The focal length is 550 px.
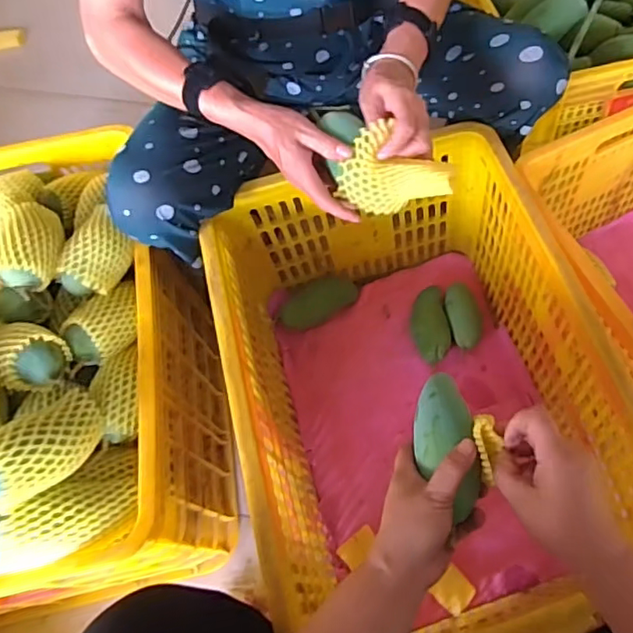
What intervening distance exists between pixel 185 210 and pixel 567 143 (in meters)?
0.517

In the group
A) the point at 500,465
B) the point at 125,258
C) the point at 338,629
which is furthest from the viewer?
the point at 125,258

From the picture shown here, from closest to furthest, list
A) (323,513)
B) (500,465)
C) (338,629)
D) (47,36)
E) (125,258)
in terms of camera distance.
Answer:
(338,629)
(500,465)
(125,258)
(323,513)
(47,36)

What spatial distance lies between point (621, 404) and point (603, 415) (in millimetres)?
71

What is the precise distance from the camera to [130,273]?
0.743 metres

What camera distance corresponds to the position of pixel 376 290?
983 mm

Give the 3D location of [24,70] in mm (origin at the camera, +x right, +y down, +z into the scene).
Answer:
(-751, -652, 1588)

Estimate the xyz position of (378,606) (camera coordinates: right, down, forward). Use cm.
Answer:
(4.6, 20.2, 38.5)

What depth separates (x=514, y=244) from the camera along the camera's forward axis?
0.745 metres

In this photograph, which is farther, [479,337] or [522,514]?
[479,337]

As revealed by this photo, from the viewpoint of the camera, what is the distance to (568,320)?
0.637m

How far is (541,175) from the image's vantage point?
2.417 feet

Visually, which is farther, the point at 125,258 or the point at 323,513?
the point at 323,513

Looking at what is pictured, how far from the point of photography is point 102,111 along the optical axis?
1685 mm

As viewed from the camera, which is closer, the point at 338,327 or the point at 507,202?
the point at 507,202

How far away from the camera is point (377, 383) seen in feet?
3.061

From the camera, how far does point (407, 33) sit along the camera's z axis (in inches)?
24.01

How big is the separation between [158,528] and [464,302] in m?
0.554

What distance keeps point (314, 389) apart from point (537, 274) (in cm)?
42.0

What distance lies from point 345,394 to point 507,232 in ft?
1.244

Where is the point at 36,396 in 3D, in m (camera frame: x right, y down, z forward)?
(-0.301, 0.087, 0.670)

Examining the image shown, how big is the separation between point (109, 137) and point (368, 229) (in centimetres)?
40.7

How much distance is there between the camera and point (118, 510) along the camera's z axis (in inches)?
24.41
